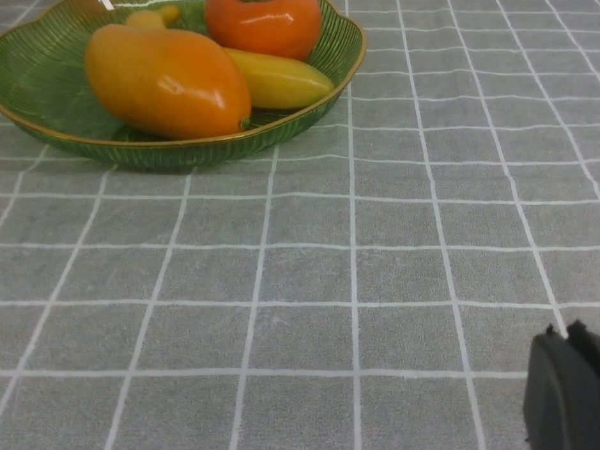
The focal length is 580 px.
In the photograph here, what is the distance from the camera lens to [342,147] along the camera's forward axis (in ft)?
1.223

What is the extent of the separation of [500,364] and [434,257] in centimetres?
6.8

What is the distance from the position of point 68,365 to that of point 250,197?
0.131 m

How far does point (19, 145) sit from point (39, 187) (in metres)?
0.053

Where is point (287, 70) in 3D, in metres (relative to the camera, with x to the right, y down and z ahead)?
(-0.008, -0.102, 0.385)

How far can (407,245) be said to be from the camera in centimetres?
30.4

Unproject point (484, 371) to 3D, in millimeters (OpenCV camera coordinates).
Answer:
(80, 64, 245)

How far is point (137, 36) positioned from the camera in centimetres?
35.5

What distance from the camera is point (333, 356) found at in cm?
25.5

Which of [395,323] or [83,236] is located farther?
[83,236]

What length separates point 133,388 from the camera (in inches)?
9.75

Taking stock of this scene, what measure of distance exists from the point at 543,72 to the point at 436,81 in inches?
3.34

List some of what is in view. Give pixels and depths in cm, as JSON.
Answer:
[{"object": "banana", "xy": [280, 80], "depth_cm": 38.3}, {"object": "persimmon", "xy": [263, 24], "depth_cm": 40.4}, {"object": "green gold-rimmed plate", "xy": [40, 73], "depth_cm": 42.2}, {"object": "mango", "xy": [167, 83], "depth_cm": 33.8}]

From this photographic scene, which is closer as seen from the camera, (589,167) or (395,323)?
(395,323)

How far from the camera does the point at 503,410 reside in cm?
23.1

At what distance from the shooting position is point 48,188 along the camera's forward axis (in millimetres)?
348

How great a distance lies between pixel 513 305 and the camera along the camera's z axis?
0.272 meters

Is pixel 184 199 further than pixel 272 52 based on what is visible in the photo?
No
